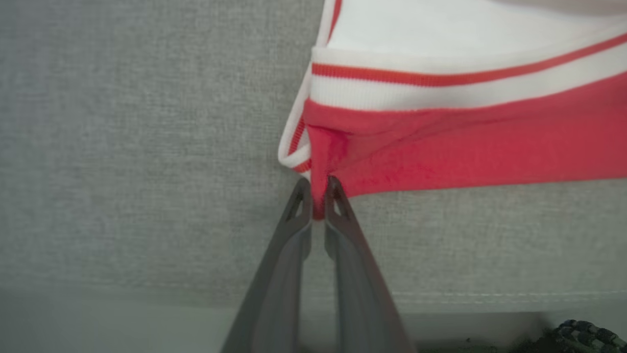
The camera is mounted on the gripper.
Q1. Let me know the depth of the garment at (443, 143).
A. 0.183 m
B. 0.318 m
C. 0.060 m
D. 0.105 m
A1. D.

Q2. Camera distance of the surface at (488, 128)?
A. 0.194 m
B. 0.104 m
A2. B.

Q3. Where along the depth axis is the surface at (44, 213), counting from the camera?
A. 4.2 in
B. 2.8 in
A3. A.

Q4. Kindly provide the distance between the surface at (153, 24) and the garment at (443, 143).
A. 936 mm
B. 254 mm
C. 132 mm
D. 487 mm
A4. C.

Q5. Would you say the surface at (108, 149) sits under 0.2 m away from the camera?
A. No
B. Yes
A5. B.

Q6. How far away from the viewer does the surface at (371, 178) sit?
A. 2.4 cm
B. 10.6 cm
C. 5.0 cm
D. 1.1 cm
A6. B.

